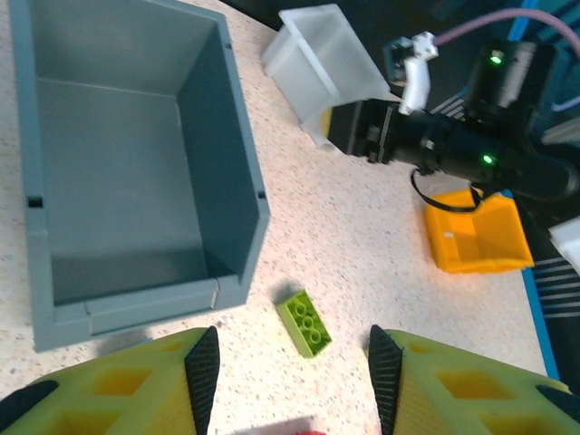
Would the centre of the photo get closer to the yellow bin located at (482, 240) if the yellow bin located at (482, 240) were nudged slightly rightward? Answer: no
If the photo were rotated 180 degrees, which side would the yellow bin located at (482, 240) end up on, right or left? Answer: left
